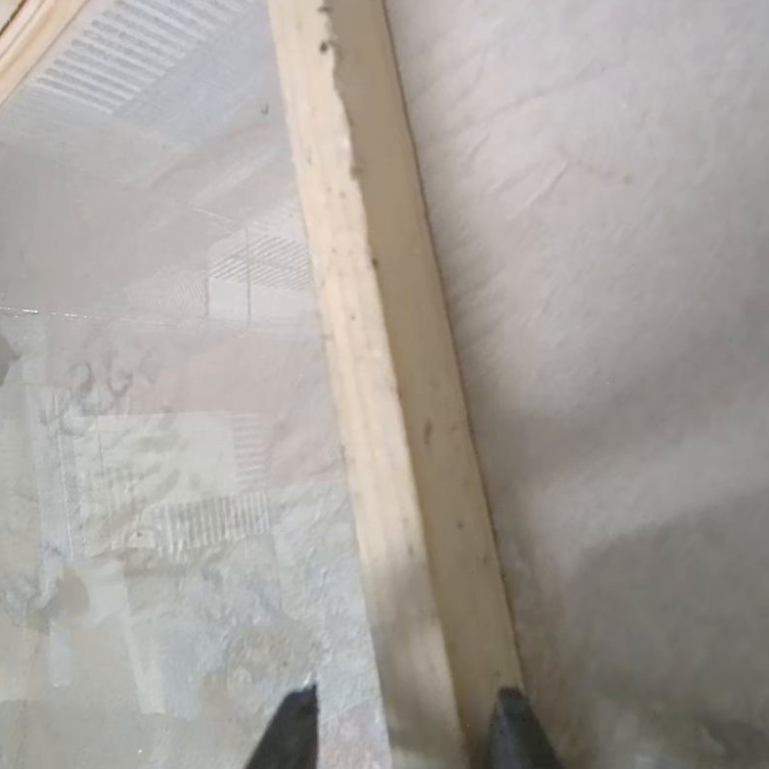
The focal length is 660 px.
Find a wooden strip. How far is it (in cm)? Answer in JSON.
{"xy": [422, 514], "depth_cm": 10.2}
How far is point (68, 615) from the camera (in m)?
0.20
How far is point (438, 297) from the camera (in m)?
0.12
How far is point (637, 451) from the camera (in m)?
0.10
